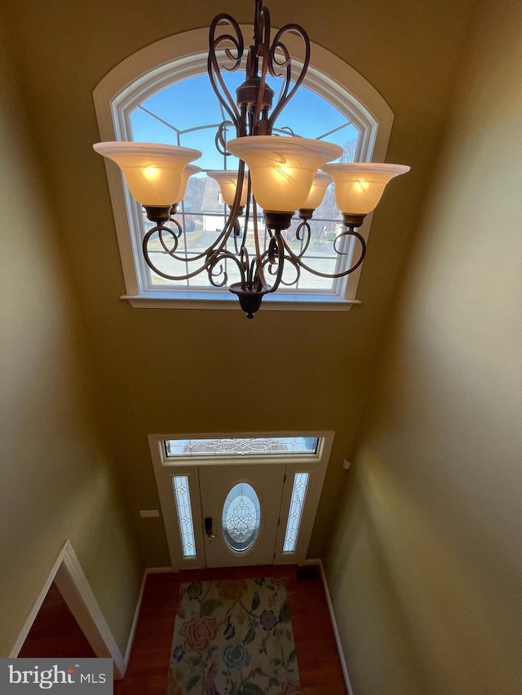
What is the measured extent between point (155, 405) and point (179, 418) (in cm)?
20

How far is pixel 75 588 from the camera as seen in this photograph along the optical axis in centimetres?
202

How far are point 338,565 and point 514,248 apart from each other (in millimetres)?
2956

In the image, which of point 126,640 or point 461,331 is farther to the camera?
point 126,640

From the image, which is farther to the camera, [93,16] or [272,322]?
[272,322]

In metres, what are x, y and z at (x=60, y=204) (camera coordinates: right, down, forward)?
(-1.03, -0.74, 1.81)

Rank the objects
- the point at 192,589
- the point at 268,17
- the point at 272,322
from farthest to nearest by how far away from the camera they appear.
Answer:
the point at 192,589, the point at 272,322, the point at 268,17

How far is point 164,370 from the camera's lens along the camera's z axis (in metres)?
2.36

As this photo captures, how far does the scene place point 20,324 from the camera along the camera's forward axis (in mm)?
1518

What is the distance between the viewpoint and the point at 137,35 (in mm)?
1553

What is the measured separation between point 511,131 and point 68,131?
1.91 meters

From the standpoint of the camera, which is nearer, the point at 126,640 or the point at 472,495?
the point at 472,495

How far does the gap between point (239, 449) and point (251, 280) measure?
219 centimetres

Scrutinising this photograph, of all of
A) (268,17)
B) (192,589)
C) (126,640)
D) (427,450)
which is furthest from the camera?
(192,589)

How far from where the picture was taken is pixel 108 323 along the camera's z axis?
216cm

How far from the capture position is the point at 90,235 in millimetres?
1905

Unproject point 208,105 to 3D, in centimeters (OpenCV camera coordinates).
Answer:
(-28, -127, 184)

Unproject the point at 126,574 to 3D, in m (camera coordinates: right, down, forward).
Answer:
(-1.12, 1.88, 2.91)

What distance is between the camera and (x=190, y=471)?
114 inches

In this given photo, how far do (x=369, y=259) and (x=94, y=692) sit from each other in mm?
2927

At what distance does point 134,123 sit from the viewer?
1.84 m

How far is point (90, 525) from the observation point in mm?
2254

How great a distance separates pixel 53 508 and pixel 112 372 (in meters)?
0.85
